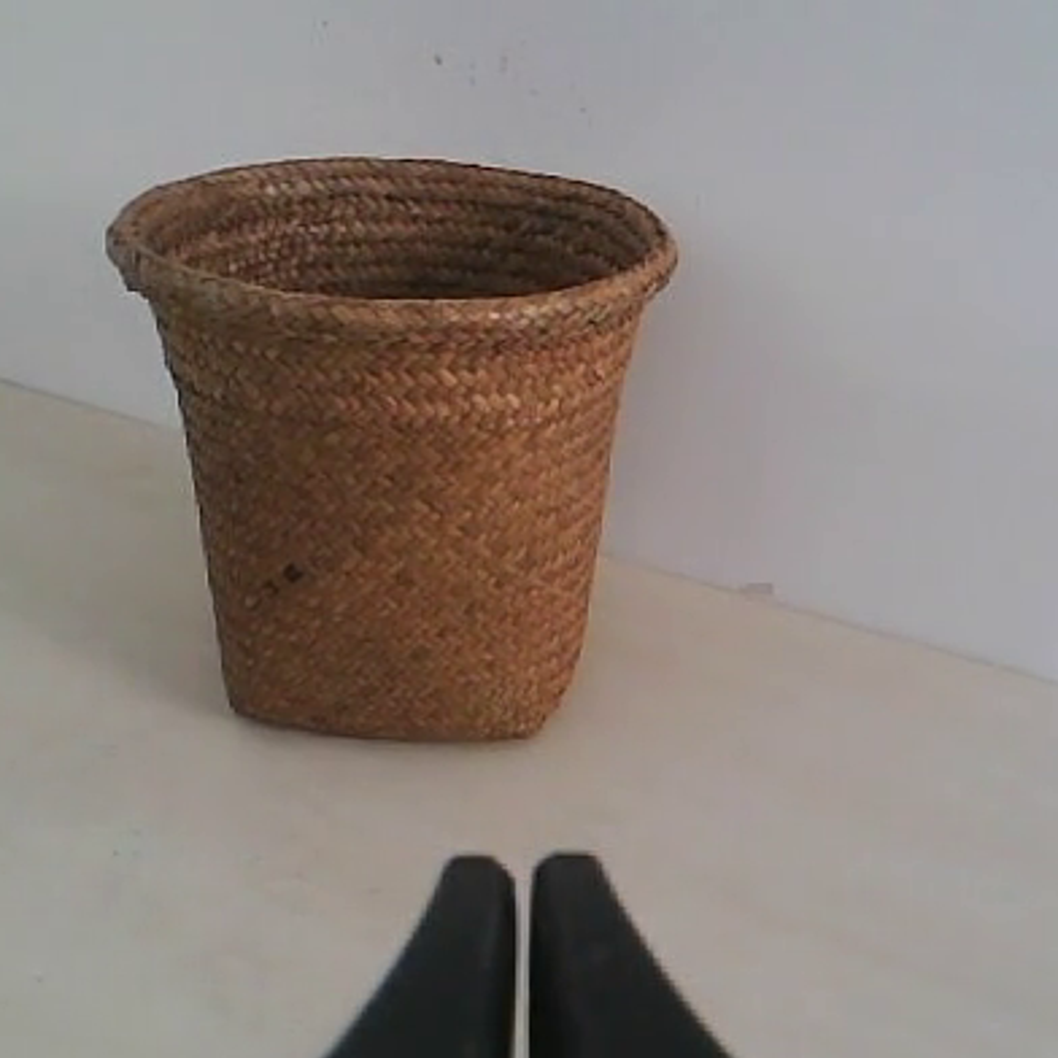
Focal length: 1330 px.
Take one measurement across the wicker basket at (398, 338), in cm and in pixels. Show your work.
Physical span ≈ 30.8 cm
Opposite edges: (391, 163), (391, 735)
Apparent span = 735 − 163 = 572 px
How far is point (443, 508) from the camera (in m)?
0.580
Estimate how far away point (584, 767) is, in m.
0.656
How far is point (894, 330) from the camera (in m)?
0.674
